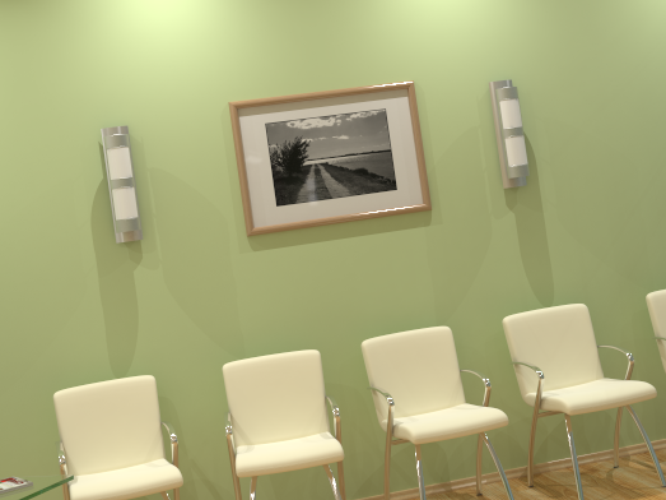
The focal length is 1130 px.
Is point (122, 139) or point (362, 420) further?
point (362, 420)

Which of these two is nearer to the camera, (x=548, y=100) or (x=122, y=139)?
(x=122, y=139)

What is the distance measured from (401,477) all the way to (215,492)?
0.97m

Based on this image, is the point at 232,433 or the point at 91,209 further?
the point at 91,209

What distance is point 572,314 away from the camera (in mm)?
6018

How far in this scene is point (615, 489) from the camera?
564cm

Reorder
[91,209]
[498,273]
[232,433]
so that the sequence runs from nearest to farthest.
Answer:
[232,433] → [91,209] → [498,273]

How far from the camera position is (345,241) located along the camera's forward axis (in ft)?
19.5

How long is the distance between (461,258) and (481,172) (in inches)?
18.7

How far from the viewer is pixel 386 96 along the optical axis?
5.97 m

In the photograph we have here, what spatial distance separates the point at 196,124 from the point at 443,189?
4.45 ft

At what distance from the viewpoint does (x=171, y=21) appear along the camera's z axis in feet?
18.9

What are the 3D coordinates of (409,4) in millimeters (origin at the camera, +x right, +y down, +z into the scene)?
(410, -1315, 5992)

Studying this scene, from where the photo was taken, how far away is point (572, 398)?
17.9 ft

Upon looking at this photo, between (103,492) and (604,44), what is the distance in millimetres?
3546

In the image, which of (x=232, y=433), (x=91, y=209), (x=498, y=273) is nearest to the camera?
(x=232, y=433)

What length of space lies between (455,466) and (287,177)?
5.80 feet

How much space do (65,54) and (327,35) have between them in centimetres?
135

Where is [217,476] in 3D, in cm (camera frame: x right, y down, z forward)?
(-59, 114, 582)

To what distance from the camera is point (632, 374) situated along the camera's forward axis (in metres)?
6.25

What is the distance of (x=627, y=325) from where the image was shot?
246 inches

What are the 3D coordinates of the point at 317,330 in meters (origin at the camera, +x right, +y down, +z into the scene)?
(-0.08, 0.42, 5.91)

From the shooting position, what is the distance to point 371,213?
234 inches
